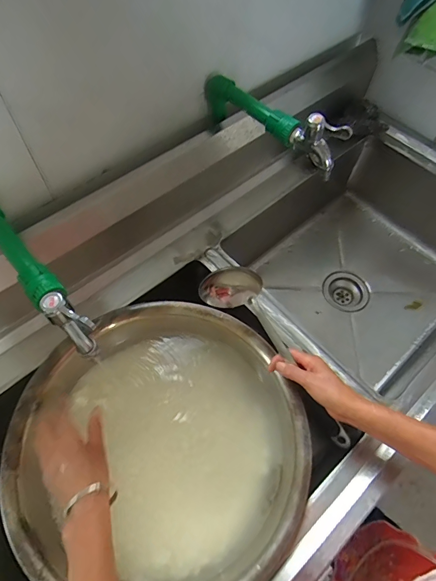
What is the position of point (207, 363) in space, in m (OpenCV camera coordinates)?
(-0.018, 0.122, 0.619)

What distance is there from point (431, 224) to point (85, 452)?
0.84 metres

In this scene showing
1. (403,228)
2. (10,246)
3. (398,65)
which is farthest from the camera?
(403,228)

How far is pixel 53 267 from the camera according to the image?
676 millimetres

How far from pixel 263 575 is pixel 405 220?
0.79 m

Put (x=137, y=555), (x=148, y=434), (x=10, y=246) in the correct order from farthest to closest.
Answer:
(x=148, y=434)
(x=137, y=555)
(x=10, y=246)

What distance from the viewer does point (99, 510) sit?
40.2cm

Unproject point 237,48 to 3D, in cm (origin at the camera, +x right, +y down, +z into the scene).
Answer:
(4.6, -57.9, 88.2)

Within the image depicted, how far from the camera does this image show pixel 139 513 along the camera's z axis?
20.53 inches

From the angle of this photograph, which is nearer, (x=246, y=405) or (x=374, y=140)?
(x=246, y=405)

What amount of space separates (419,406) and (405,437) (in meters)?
0.13

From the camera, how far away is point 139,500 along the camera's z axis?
529 mm

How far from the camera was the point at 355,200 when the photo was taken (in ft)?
3.15

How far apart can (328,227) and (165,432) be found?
65.6cm

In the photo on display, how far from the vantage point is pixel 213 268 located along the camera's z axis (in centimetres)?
66.4

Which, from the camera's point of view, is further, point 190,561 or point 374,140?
point 374,140

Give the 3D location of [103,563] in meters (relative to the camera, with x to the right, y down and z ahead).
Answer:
(-0.113, 0.270, 0.366)

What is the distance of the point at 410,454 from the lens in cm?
44.4

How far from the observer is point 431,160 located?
78.1 cm

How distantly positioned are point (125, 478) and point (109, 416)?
9.4 centimetres

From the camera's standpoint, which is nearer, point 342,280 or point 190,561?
point 190,561

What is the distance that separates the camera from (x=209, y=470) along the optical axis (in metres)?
0.55

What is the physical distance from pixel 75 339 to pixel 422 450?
41.7 centimetres
